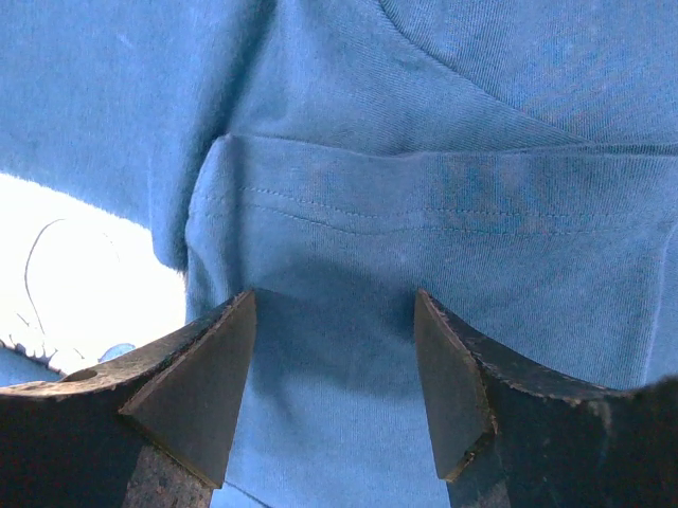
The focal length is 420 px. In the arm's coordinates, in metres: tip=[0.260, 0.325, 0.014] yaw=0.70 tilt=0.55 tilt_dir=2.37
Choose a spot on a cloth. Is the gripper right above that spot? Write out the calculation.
Cloth: at (335, 158)
Spot straight below the gripper: (332, 303)
Error right in the image ≈ 0.001 m
Error up in the image ≈ 0.051 m
Image right, in the arm's axes = (cos(yaw), sin(yaw)) = (cos(0.70), sin(0.70)) = (0.765, 0.644)
Image up, in the arm's axes = (-sin(yaw), cos(yaw)) = (-0.644, 0.765)
Move = error right · image right + error up · image up = 0.001 · (0.765, 0.644) + 0.051 · (-0.644, 0.765) = (-0.032, 0.040) m
Target = tip + move = (0.260, 0.325) + (-0.032, 0.040) = (0.228, 0.365) m
Length of the move = √((-0.032)² + 0.040²) = 0.051 m
Lined up (within 0.02 m)? 0.051 ≥ 0.02, so no
